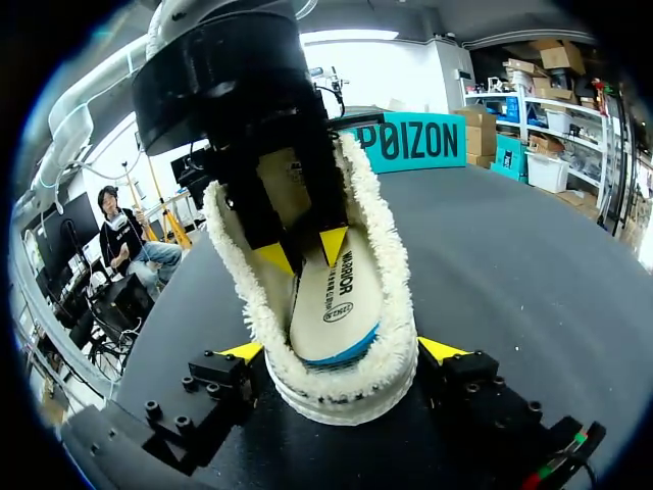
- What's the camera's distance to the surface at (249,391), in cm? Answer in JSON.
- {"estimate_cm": 7.3}
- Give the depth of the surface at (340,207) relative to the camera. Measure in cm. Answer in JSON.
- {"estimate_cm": 13.2}
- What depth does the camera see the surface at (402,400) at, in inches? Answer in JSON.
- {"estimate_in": 3.4}
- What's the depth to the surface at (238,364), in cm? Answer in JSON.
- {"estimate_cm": 6.8}
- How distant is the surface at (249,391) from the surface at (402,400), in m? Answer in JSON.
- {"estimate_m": 0.071}
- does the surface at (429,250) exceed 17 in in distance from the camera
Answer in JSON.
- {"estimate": false}
